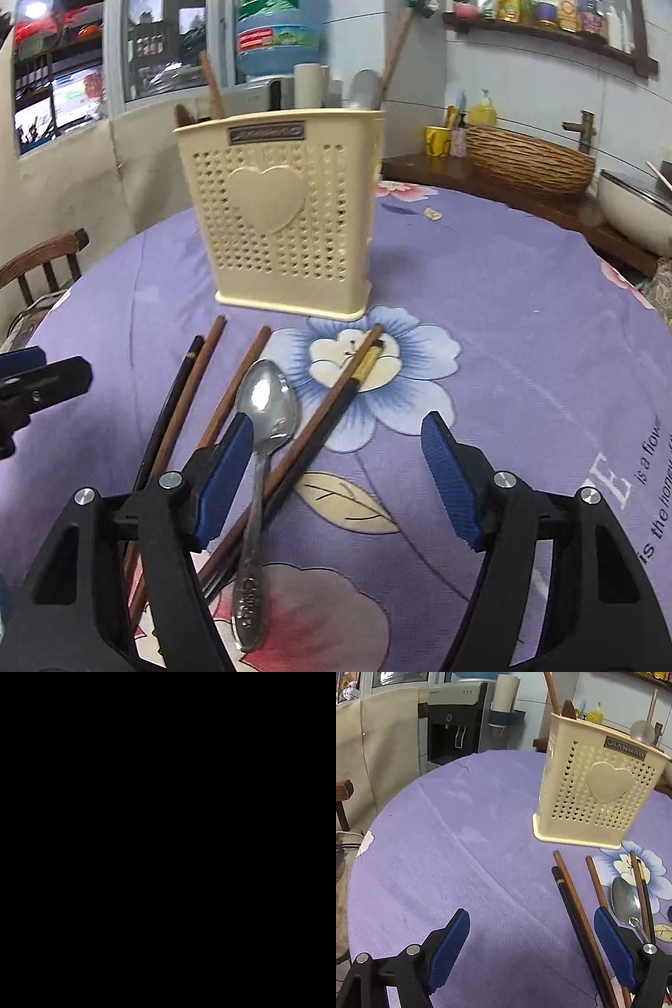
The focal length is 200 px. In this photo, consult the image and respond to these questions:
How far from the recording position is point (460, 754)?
0.837 meters

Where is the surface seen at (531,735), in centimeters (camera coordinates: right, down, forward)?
(11.9, -51.8, 87.7)

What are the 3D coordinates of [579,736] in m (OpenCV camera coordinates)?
(0.068, -0.102, 0.162)

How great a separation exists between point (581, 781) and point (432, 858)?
187 millimetres

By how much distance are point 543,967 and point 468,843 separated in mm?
163

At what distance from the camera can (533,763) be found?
0.476m

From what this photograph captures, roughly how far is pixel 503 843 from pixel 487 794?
0.401 ft

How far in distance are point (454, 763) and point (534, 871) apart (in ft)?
1.130

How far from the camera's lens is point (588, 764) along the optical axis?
18.1 centimetres

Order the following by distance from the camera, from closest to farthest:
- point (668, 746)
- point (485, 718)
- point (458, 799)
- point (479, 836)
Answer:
1. point (479, 836)
2. point (458, 799)
3. point (485, 718)
4. point (668, 746)

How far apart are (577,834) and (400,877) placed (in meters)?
0.222

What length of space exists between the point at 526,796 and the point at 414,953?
0.310 m

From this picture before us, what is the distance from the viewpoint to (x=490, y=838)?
249 mm

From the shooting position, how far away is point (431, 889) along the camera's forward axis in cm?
18.4

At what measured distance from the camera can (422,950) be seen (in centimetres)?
7.1

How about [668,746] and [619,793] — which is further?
[668,746]

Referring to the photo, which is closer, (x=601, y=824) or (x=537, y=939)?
(x=537, y=939)

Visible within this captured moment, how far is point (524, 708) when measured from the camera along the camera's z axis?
810 mm

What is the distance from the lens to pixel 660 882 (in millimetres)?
208

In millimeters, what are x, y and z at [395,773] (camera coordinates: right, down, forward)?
(-532, -325, 815)

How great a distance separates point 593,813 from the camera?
22.2cm

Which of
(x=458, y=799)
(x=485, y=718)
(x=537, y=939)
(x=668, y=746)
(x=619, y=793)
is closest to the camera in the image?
(x=537, y=939)
